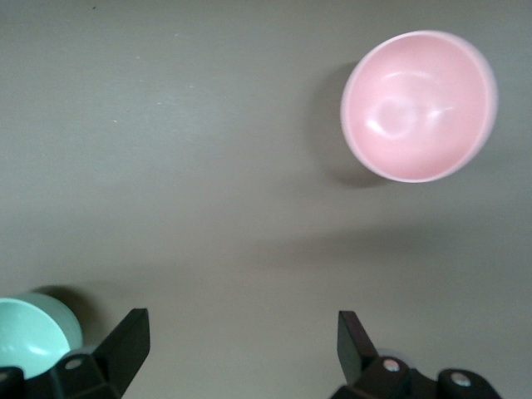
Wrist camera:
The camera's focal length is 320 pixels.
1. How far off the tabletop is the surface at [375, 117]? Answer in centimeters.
1.6
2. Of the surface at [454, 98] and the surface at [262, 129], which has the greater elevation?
surface at [454, 98]
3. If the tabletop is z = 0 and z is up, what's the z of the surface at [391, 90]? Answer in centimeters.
1.6
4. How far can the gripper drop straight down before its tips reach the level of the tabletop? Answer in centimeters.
21.9
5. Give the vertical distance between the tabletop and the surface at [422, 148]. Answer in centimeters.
1.8
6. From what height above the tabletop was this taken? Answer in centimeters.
36.9
